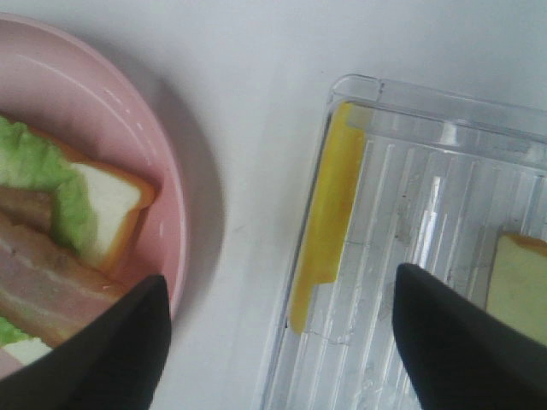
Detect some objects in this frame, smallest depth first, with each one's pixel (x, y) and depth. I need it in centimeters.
bacon slice: [45, 292], 19.6 cm
bread slice: [517, 296], 19.6 cm
bacon slice: [32, 208], 19.7 cm
bread slice: [117, 197], 20.5 cm
pink bowl: [52, 81], 22.1 cm
clear plastic container: [442, 175], 22.3 cm

